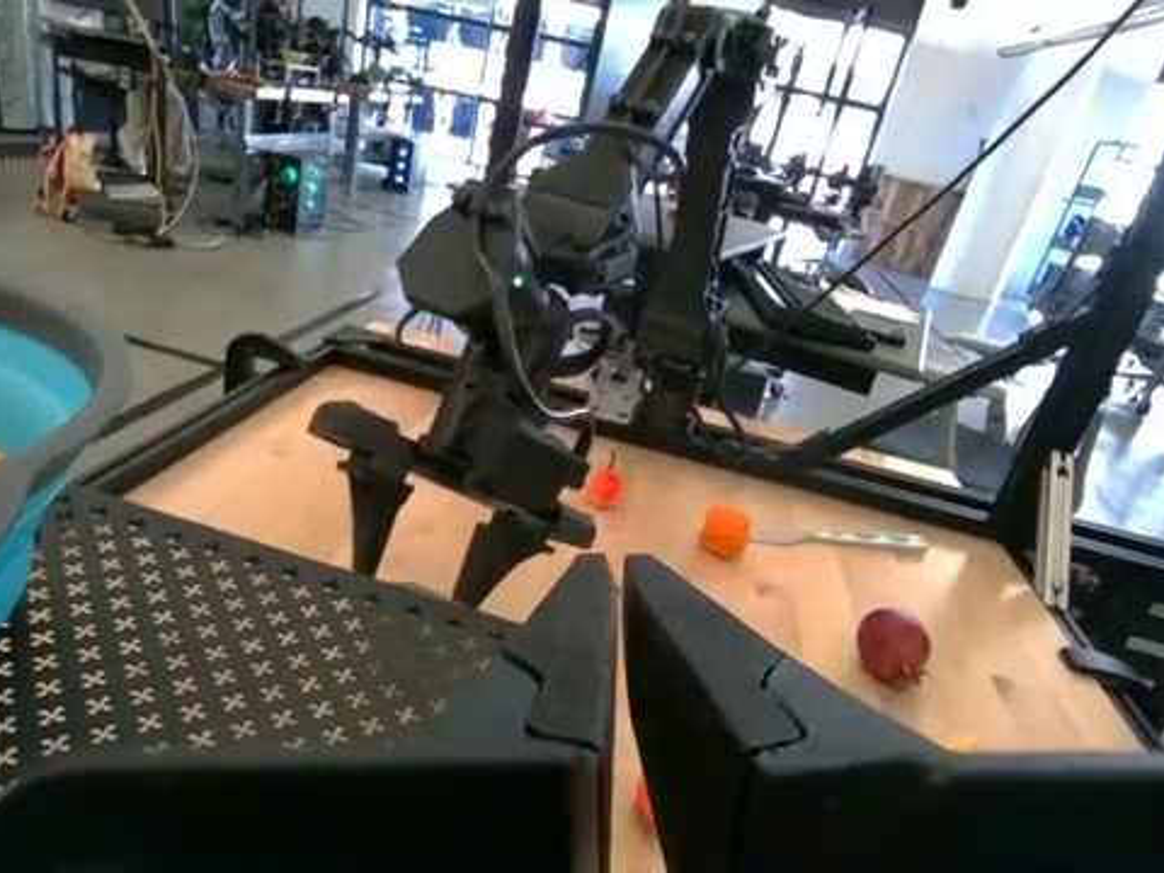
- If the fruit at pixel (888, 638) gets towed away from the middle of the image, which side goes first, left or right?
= right
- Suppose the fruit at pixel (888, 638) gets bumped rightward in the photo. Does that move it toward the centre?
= no
